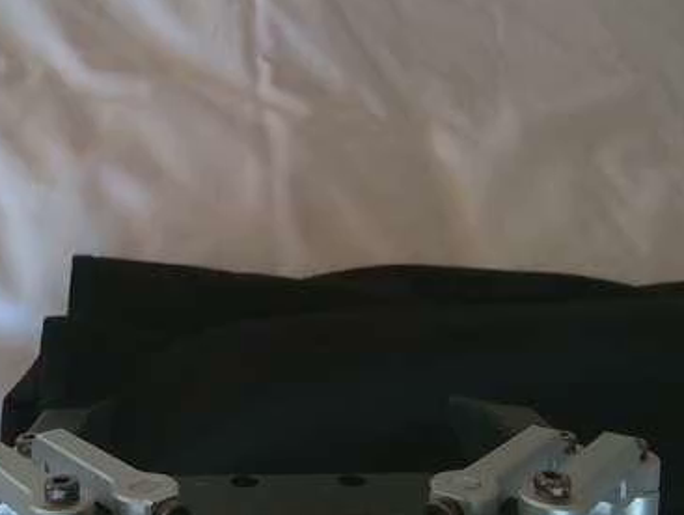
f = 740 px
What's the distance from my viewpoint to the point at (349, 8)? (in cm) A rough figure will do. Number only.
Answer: 48
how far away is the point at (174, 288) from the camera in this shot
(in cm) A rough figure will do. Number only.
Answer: 30
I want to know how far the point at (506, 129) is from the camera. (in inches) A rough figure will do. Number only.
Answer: 18
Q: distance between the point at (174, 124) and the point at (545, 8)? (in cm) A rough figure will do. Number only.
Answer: 33
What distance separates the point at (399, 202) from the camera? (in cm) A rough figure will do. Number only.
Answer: 37
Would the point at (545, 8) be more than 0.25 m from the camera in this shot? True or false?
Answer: True.
